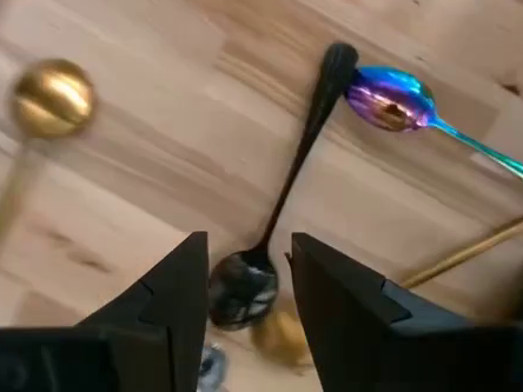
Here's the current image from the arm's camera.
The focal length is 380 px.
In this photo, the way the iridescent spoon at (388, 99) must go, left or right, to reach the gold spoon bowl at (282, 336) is left.
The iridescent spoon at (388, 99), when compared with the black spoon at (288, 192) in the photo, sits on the right.
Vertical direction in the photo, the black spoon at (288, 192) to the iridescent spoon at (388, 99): up.
